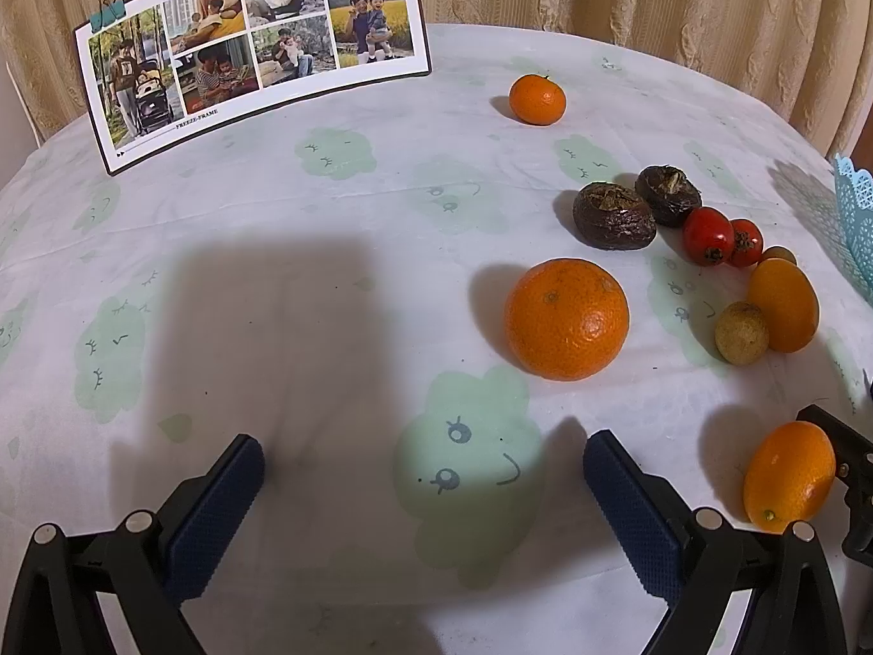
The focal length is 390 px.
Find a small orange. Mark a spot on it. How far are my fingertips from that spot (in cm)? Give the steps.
Where the fingertips would meet: pixel (423, 427), depth ~ 13.1 cm
Small orange: pixel (567, 314), depth ~ 10.5 cm
Forward = object depth - fingertip depth = 10.5 - 13.1 = -2.6 cm
Right of the fingertips ~ 4.1 cm
Down from the fingertips ~ -3.8 cm
Distance = sqrt(forward**2 + right**2 + down**2) = sqrt((-2.6)**2 + 4.1**2 + (-3.8)**2) = 6.2 cm
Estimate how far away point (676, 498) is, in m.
0.069
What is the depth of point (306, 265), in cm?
15.7
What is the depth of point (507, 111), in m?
0.249
